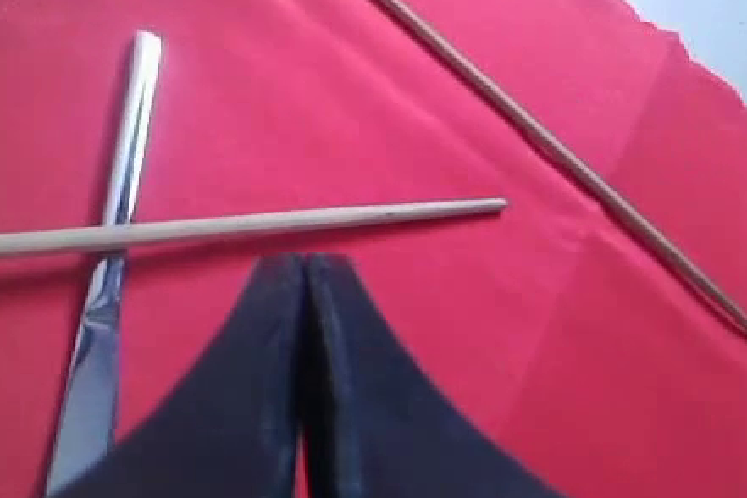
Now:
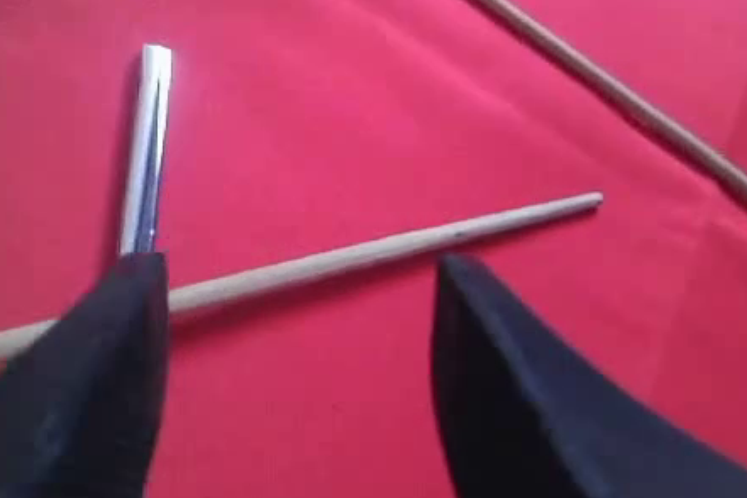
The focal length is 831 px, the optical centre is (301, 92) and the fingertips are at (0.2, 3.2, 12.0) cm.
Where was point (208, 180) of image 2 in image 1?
[184, 146]
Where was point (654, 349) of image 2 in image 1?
[541, 327]
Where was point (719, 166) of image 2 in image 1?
[604, 192]
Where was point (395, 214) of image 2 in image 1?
[337, 192]
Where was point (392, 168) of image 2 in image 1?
[337, 157]
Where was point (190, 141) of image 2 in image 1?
[171, 112]
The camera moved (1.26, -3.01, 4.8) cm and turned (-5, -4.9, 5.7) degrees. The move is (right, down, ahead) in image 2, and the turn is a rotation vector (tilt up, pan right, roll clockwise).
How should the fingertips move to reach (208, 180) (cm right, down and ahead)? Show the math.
Same point in image 1: (184, 146)
Lens distortion: small
With the camera's turn undone = (184, 146) rotated by (5, 4.9, -5.7) degrees = (258, 81)
Shift in y = 81 − 180 = -99 px
Pixels from centre = 81 − 92 = -11 px
Depth = (focal length × move down − pixels from centre × move ahead) / shift = (831 × (-3.01) − (-11) × 4.8) / (-99) = (-2501.31 − (-52.8)) / (-99) = -2448.51 / (-99) = 24.7 cm
Right of the camera = (x − centre x) × depth / focal length = (208 − 301) × 24.7 / 831 = -2.8 cm
Down from the camera = (y − centre y) × depth / focal length = (180 − 92) × 24.7 / 831 = 2.6 cm
Offset = (right, down, depth) − fingertips = (-2.8, 2.6, 24.7) − (0.2, 3.2, 12.0) = (-3.0, -0.6, 12.7) cm
Between the fingers? no
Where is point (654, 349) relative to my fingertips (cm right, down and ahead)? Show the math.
Same point in image 1: (541, 327)
Lens distortion: small
With the camera's turn undone = (541, 327) rotated by (5, 4.9, -5.7) degrees = (634, 228)
Shift in y = 228 − 349 = -121 px
Pixels from centre = 228 − 92 = 136 px
Depth = (focal length × move down − pixels from centre × move ahead) / shift = (831 × (-3.01) − 136 × 4.8) / (-121) = (-2501.31 − 652.8) / (-121) = -3154.11 / (-121) = 26.1 cm
Right of the camera ≈ 10.9 cm
Down from the camera ≈ 8.0 cm
Offset = (right, down, depth) − fingertips = (10.9, 8.0, 26.1) − (0.2, 3.2, 12.0) = (10.7, 4.8, 14.1) cm
Between the fingers? no
